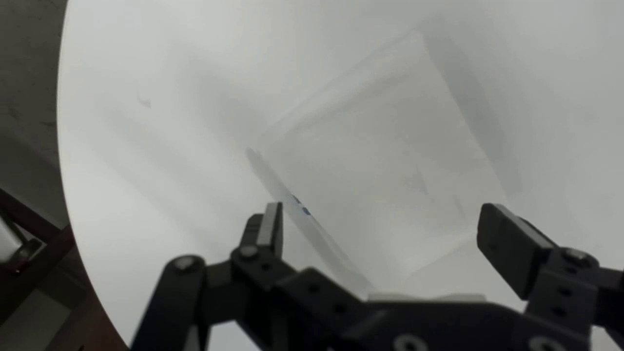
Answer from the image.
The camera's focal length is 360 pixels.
Operator: If I'm looking through this camera, how far away is the surface at [275, 130]? I need it in cm.
Robot: It's about 28.8 centimeters away.
Operator: The surface at [306, 247] is less than 50 centimeters from camera, true? Answer yes or no.
Robot: yes
Operator: What's the camera depth reading for the surface at [518, 290]? I need it in cm.
Robot: 13.4 centimeters.
Operator: Let me know the depth of the surface at [434, 67]. I need it in cm.
Robot: The surface at [434, 67] sits about 26.1 centimeters away.
Operator: the depth at the surface at [328, 270]? I need it in cm.
Robot: About 34.9 centimeters from the camera.
Operator: Measure the surface at [306, 247] to the surface at [434, 67], straight line. I need it in cm.
Robot: Just about 19.1 centimeters.
